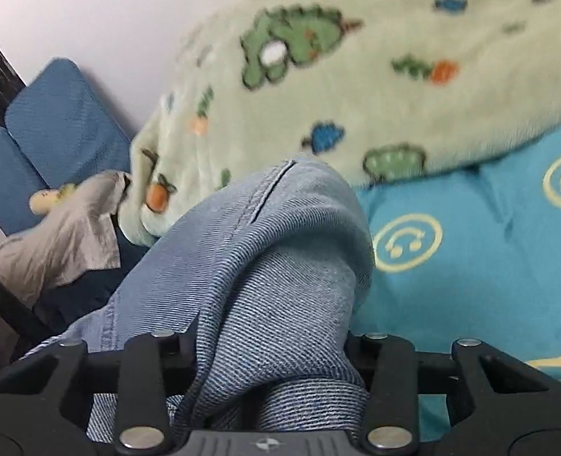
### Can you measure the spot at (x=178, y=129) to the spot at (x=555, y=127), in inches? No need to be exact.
21in.

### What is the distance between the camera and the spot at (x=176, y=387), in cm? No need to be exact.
9cm.

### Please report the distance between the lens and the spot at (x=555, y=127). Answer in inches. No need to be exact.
14in.

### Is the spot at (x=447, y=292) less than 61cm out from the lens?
Yes.

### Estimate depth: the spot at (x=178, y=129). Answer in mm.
643mm.

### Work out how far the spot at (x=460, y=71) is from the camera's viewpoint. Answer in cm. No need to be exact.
42cm.

